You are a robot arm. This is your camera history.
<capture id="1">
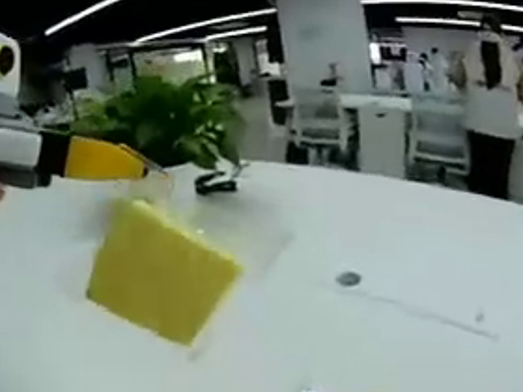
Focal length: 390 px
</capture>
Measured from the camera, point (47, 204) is 110.8 cm away.
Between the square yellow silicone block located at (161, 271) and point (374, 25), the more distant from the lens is point (374, 25).
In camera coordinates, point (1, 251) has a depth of 77.3 cm.
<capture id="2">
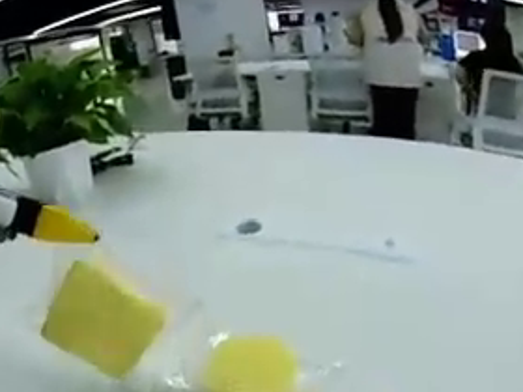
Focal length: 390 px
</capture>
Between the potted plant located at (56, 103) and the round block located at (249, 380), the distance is 64.9 cm.
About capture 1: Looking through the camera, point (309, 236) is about 74.3 cm away.
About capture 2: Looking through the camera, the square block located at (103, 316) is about 28.1 cm away.
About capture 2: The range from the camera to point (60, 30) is 487.2 cm.
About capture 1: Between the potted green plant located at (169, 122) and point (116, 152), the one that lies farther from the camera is the potted green plant located at (169, 122).
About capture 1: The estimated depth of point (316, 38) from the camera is 533.5 cm.
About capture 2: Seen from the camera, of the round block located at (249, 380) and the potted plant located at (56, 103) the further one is the potted plant.
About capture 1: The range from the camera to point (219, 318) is 50.5 cm.
